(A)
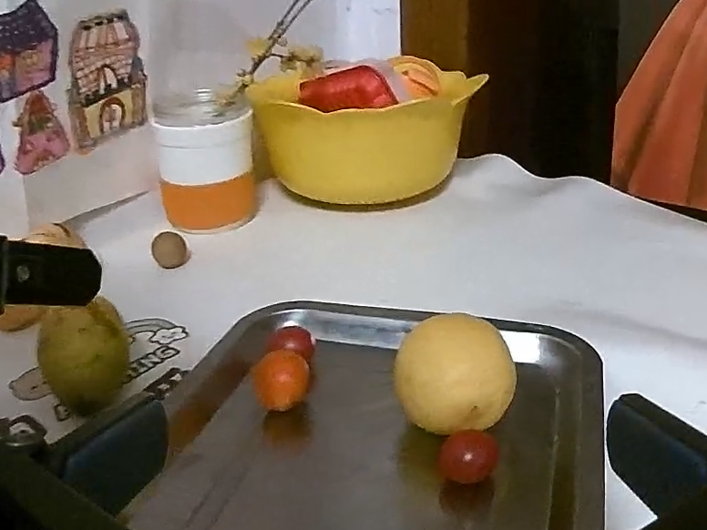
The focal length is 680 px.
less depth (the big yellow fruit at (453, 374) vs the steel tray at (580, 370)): The big yellow fruit
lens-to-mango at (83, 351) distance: 31.2 cm
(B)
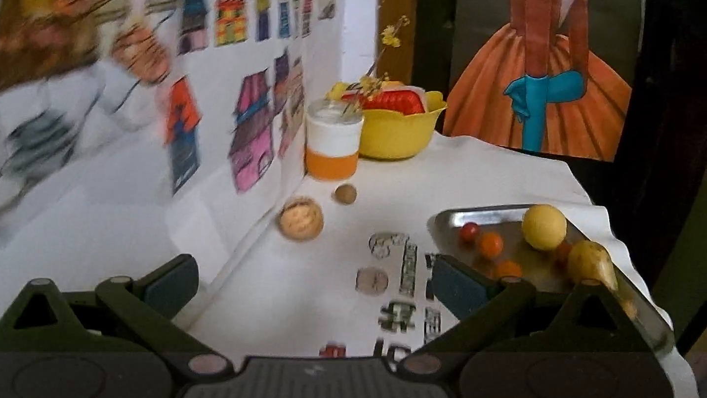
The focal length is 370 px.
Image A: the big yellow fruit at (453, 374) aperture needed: 5.6 cm
